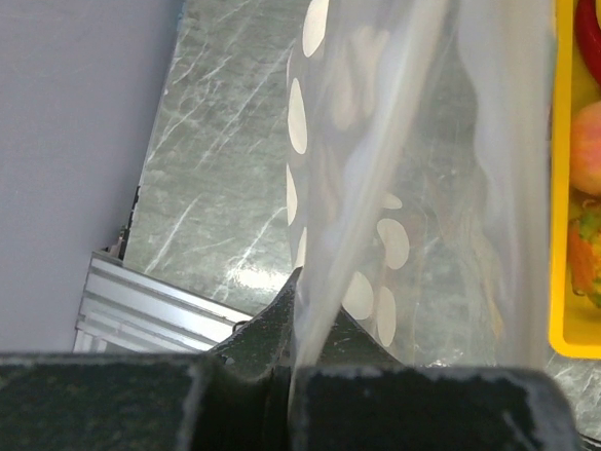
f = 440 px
Q1. What's the camera's distance to pixel (210, 214)? Answer in a sentence.
A1. From the viewpoint of this photo, pixel (210, 214) is 48.4 centimeters away.

Q2. Let me know the depth of pixel (218, 332). Answer in a sentence.
A2. Seen from the camera, pixel (218, 332) lies at a depth of 49.5 centimeters.

Q3. Tell me the distance from the camera to pixel (196, 316). Answer in a sentence.
A3. In this image, the depth of pixel (196, 316) is roughly 49.9 centimeters.

Q4. Compared with pixel (592, 159), is pixel (293, 339) farther from the camera? Return a boolean.
A4. false

Q5. Which one is farther, camera-wise: pixel (547, 439) or pixel (81, 31)? Answer in a sentence.
A5. For pixel (547, 439) versus pixel (81, 31), the deeper object is pixel (81, 31).

